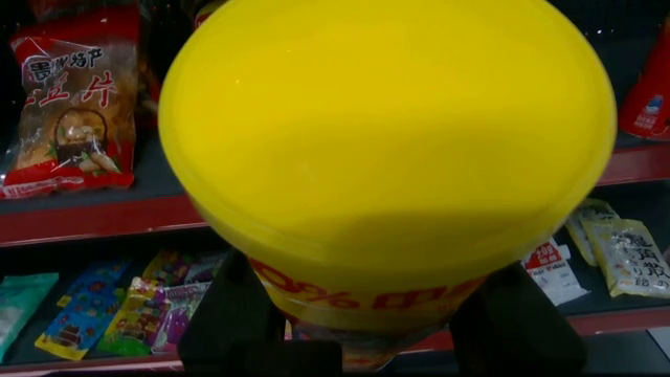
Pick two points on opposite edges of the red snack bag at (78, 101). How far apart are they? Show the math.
Real span ≈ 14.0 cm
Edges: (26, 100), (134, 103)
Span in the image = √((134 - 26)² + (103 - 100)²) = 108 px
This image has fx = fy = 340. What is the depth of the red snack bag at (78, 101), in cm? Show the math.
Distance from the camera = focal length · real span / span in the image = 340 · 14.0 / 108 = 44.1 cm
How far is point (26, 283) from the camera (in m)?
0.889
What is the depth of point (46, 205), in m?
0.408
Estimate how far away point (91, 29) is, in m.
0.460
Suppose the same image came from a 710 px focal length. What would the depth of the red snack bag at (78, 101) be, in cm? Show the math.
Distance from the camera = focal length · real span / span in the image = 710 · 14.0 / 108 = 92.0 cm
